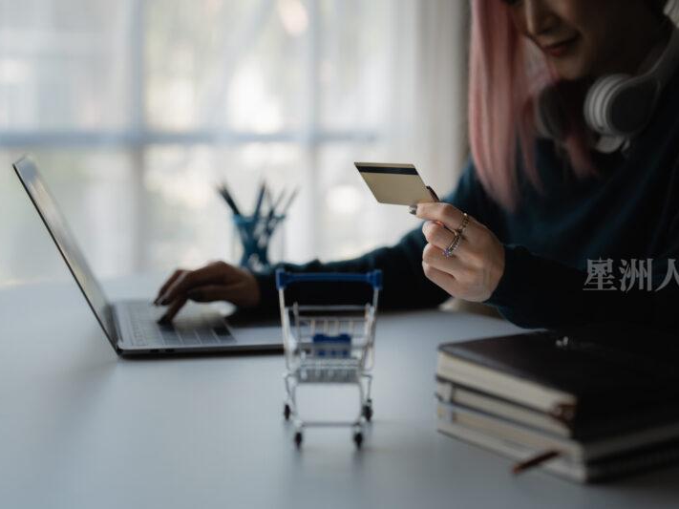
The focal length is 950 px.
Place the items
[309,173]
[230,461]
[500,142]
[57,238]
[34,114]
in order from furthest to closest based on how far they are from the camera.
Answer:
1. [309,173]
2. [34,114]
3. [500,142]
4. [57,238]
5. [230,461]

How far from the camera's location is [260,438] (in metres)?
0.85

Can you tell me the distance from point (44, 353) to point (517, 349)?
0.64 meters

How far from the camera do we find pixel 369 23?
130 inches

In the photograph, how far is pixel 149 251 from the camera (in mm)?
2998

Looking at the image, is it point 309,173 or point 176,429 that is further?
point 309,173

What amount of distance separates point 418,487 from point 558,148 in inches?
36.2

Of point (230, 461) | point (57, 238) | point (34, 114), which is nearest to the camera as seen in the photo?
point (230, 461)

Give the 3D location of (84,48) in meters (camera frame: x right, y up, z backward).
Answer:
(-0.74, 0.60, -2.75)

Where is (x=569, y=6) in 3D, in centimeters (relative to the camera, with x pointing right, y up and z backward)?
(33, 36, -138)

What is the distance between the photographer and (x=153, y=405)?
96 centimetres

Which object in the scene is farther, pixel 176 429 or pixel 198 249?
pixel 198 249

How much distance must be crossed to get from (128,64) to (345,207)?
940 mm

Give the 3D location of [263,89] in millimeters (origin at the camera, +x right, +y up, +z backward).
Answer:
(-251, 542, -3121)

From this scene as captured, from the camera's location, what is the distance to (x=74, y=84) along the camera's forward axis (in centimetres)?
275

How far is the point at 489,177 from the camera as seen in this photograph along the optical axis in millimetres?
1568

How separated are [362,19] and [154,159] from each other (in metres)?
0.89

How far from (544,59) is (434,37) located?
1881 millimetres

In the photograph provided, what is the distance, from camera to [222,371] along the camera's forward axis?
3.57 feet

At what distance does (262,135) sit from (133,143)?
0.44 metres

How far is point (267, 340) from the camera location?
1.21m

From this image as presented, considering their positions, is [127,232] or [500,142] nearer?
[500,142]

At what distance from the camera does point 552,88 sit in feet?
5.02
